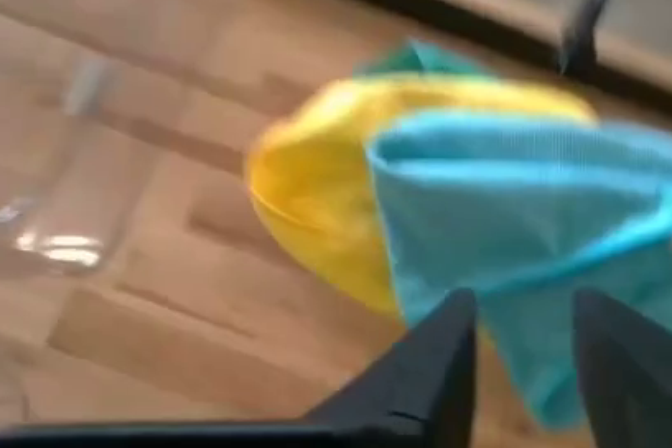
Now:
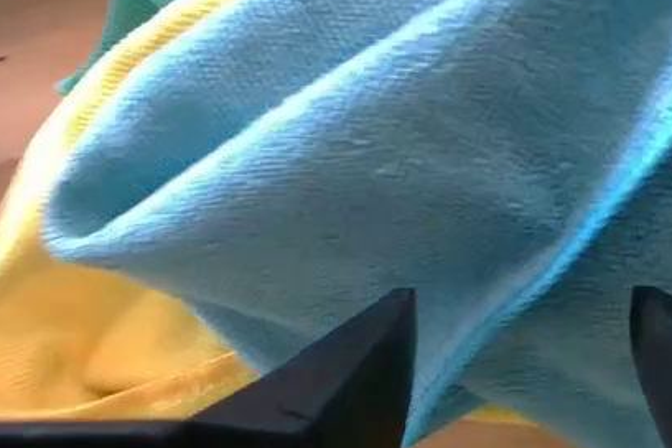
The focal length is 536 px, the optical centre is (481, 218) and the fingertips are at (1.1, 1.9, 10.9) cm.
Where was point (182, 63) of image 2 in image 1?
[467, 126]
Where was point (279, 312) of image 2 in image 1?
[425, 230]
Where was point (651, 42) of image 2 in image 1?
[616, 218]
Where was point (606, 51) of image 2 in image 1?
[603, 213]
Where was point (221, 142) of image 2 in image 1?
[461, 159]
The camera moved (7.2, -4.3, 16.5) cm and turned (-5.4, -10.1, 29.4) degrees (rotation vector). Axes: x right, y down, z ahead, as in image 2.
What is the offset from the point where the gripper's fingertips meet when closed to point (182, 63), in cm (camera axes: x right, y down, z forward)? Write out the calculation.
Same point in image 1: (467, 126)
Lens distortion: small
Without the rotation = (467, 126) rotated by (5.4, 10.1, -29.4) degrees = (501, 70)
Shift in x = 501 - 182 = 319 px
Pixels from centre = 501 - 481 = 20 px
Depth = (focal length * move right - pixels from centre * move ahead) / shift = (536 * 7.2 - 20 * 16.5) / 319 = (3859.2 - 330) / 319 = 3529.2 / 319 = 11.1 cm
Right of the camera = (x - centre x) * depth / focal length = (182 - 481) * 11.1 / 536 = -6.2 cm
Down from the camera = (y - centre y) * depth / focal length = (63 - 218) * 11.1 / 536 = -3.2 cm
From the fingertips = (right, down, depth) - fingertips = (-6.2, -3.2, 11.1) - (1.1, 1.9, 10.9) = (-7.3, -5.1, 0.2) cm
Between the fingers? no
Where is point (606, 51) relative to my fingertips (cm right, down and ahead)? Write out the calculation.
Same point in image 1: (603, 213)
Lens distortion: small
Without the rotation = (603, 213) rotated by (5.4, 10.1, -29.4) degrees = (672, 74)
Shift in x = 672 - 606 = 66 px
Pixels from centre = 672 - 481 = 191 px
Depth = (focal length * move right - pixels from centre * move ahead) / shift = (536 * 7.2 - 191 * 16.5) / 66 = (3859.2 - 3151.5) / 66 = 707.7 / 66 = 10.7 cm
Right of the camera = (x - centre x) * depth / focal length = (606 - 481) * 10.7 / 536 = 2.5 cm
Down from the camera = (y - centre y) * depth / focal length = (51 - 218) * 10.7 / 536 = -3.3 cm
From the fingertips = (right, down, depth) - fingertips = (2.5, -3.3, 10.7) - (1.1, 1.9, 10.9) = (1.4, -5.2, -0.2) cm
Between the fingers? no
